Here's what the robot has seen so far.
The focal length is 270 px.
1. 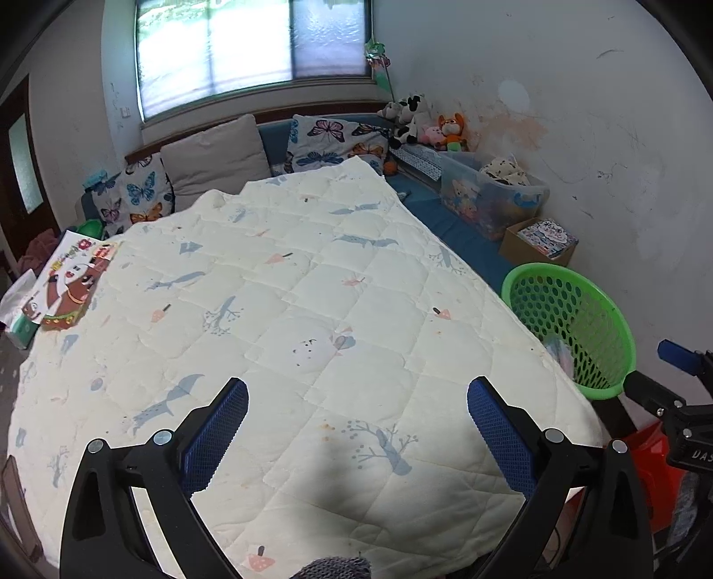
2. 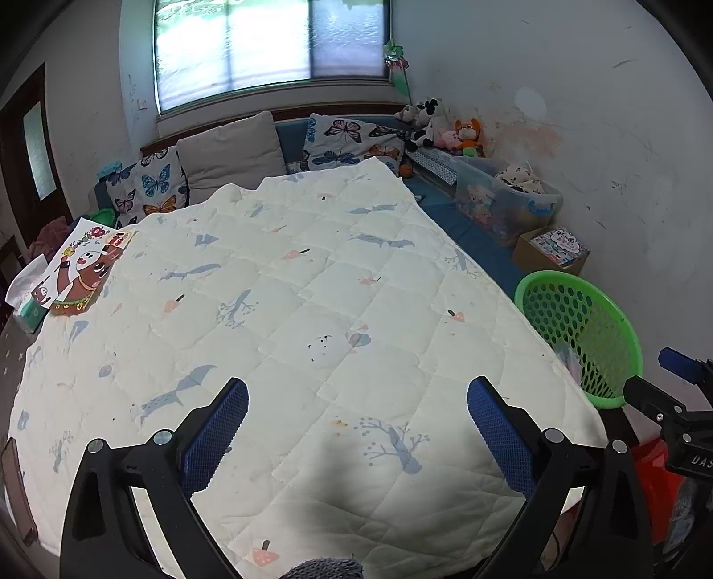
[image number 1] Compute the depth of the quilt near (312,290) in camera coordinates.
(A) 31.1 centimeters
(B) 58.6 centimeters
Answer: A
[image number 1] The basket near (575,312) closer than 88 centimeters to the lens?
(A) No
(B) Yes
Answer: B
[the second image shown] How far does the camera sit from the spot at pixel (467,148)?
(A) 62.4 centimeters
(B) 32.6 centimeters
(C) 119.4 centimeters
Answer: C
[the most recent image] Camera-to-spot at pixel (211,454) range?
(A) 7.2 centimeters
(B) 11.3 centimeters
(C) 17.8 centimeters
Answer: A
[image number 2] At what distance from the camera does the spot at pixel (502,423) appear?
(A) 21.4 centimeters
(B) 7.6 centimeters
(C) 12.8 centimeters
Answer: B
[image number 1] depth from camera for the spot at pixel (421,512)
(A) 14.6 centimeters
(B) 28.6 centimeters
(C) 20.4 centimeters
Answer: A
